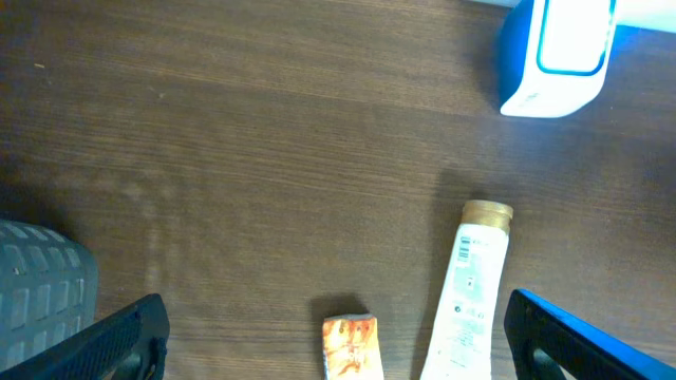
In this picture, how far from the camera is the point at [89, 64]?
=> about 14.4 in
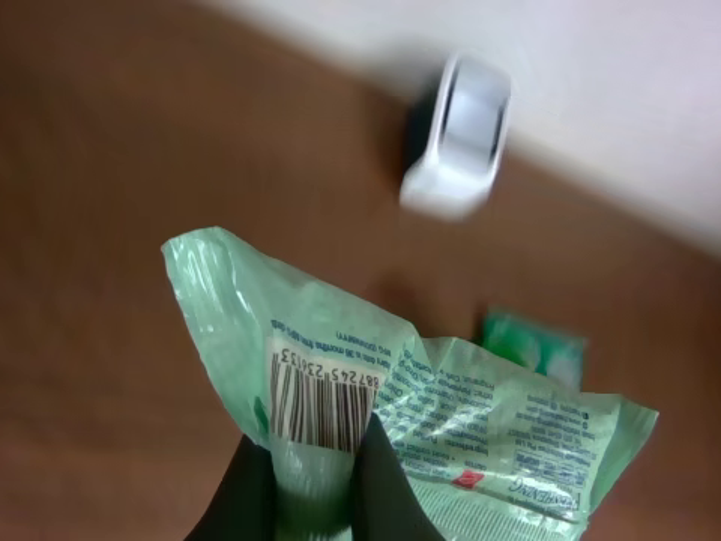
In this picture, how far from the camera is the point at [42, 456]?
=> about 12.2 in
